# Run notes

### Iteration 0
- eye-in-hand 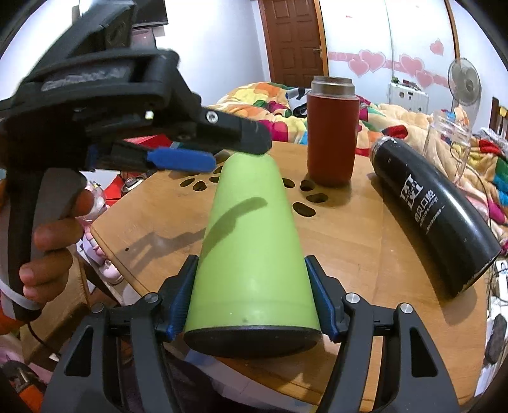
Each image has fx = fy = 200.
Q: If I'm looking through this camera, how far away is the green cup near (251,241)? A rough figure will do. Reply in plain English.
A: Around 0.09m.
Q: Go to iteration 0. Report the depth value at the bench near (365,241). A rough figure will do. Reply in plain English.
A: Roughly 0.16m from the viewpoint.

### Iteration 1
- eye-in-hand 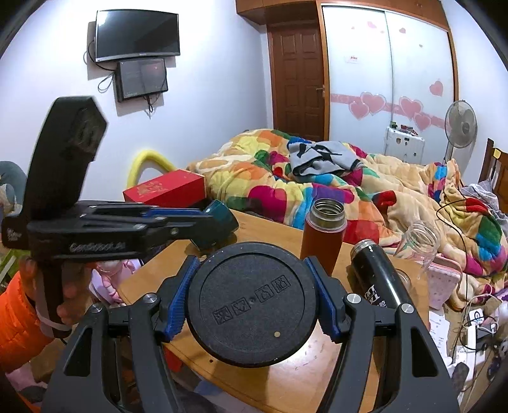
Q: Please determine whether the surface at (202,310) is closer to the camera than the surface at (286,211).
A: yep
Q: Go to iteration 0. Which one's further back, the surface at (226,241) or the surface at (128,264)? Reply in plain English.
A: The surface at (128,264) is the farther one.
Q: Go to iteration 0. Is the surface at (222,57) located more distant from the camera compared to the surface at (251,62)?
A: nope
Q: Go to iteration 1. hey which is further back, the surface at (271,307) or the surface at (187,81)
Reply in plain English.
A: That's the surface at (187,81).
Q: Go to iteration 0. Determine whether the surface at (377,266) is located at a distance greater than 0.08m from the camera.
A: yep
